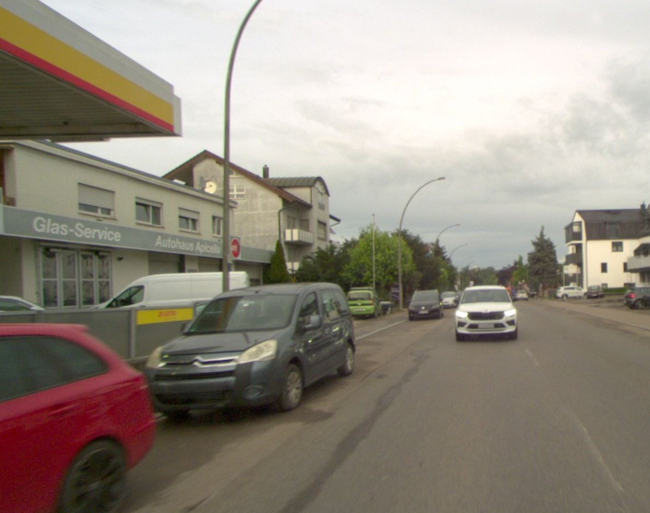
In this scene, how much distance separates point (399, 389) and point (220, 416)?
10.9 ft

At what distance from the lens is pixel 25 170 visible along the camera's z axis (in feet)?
74.4

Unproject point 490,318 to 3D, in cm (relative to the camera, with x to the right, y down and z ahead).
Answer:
(503, 185, 1477)

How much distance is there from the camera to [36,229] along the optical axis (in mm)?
21318

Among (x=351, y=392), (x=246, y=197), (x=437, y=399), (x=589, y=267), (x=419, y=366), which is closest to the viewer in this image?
(x=437, y=399)

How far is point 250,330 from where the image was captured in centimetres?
907

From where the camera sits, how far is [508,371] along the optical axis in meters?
9.02

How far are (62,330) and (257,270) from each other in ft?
99.2

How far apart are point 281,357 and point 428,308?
20886 mm

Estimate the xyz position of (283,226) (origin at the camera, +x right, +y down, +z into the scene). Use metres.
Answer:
(-2.64, -2.40, 45.96)

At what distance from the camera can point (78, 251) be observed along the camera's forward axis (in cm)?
2450

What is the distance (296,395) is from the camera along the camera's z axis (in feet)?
24.0

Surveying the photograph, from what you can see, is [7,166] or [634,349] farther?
[7,166]

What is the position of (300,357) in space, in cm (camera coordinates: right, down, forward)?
(-24, 143, 752)

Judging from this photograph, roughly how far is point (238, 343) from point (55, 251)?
59.5 feet

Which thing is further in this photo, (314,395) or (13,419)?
(314,395)

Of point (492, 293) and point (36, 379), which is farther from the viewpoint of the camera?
point (492, 293)

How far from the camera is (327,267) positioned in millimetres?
45009

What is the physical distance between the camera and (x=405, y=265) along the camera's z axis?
42578mm

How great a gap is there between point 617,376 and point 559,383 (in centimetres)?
127

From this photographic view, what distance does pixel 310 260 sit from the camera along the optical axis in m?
47.1

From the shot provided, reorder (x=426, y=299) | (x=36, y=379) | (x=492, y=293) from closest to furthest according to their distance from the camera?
1. (x=36, y=379)
2. (x=492, y=293)
3. (x=426, y=299)

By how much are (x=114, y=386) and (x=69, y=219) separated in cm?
1962
